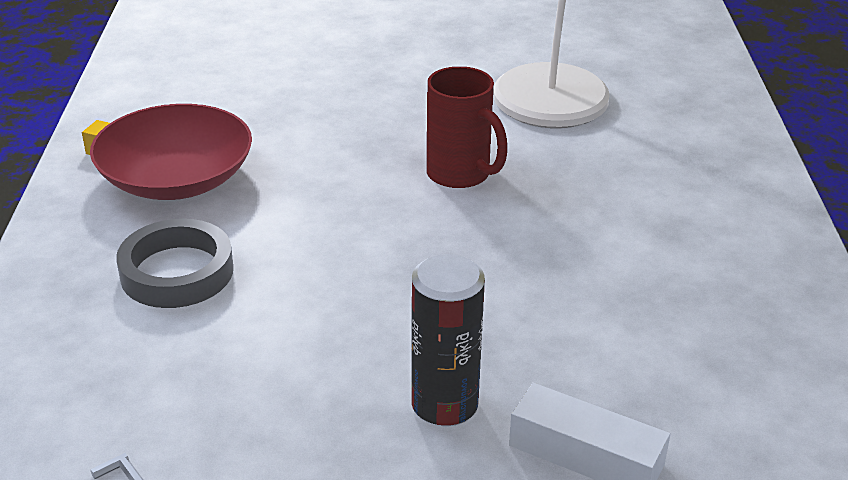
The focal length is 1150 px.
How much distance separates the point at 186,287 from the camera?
100.1 centimetres

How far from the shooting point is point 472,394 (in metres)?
0.886

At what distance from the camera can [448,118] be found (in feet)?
3.675

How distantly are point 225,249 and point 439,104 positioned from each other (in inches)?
9.89

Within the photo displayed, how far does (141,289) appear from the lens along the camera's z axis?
100.4cm

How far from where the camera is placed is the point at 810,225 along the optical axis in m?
1.119

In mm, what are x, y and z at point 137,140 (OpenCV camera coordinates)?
(-298, -103, 1200)

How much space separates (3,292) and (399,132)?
1.462 ft

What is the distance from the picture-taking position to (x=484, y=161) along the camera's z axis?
3.788 ft

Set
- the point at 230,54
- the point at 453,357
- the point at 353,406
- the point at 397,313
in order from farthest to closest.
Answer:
the point at 230,54 > the point at 397,313 > the point at 353,406 > the point at 453,357

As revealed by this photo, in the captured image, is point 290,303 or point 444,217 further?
point 444,217

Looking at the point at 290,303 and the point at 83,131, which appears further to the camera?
the point at 83,131

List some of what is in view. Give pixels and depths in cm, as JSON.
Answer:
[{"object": "mug", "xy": [462, 127], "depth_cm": 112.4}, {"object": "can", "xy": [446, 339], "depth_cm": 83.9}]

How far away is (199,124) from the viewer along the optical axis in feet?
3.989

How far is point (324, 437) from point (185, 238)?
283 mm

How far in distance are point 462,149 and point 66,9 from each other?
2.115m

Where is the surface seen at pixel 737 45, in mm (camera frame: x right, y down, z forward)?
(387, -240, 1426)

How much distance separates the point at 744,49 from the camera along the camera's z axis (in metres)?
1.418
